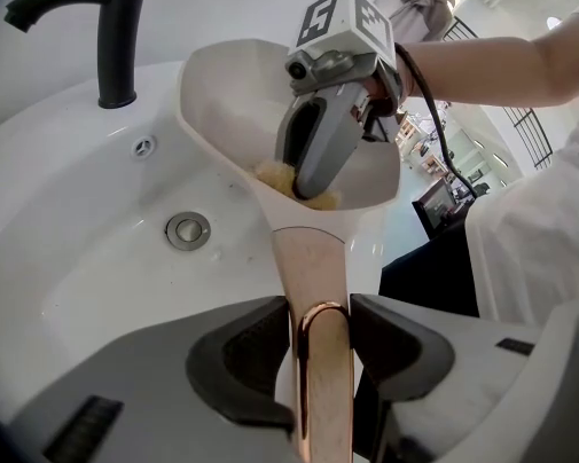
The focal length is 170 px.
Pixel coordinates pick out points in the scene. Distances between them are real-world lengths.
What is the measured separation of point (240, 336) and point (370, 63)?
0.180 metres

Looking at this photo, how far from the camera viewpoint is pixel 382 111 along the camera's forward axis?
0.123 m

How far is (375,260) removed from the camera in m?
0.175

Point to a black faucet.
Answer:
(118, 17)

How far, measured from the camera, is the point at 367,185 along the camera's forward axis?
22.1cm

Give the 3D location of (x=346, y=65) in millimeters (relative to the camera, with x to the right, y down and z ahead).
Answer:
(41, -133, 96)

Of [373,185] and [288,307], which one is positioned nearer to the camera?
[288,307]

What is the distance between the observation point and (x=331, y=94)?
0.369ft

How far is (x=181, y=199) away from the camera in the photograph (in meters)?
0.246

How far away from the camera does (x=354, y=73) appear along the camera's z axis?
9.4 centimetres

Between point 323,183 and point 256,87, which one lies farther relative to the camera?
point 256,87

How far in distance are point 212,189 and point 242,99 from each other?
0.488 ft

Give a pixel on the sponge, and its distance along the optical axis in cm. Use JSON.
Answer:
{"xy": [276, 179], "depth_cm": 12.7}

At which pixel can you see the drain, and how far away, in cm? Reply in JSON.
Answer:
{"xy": [188, 230], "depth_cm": 23.8}

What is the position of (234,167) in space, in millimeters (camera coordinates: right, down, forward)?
(-38, -42, 110)

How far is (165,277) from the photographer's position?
20.4 centimetres

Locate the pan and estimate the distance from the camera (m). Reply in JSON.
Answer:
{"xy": [226, 99], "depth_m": 0.193}

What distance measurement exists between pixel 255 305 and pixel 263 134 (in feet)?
0.778

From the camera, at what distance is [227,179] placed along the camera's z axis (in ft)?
0.928

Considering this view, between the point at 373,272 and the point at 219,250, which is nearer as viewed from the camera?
the point at 373,272

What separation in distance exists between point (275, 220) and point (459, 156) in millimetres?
4776
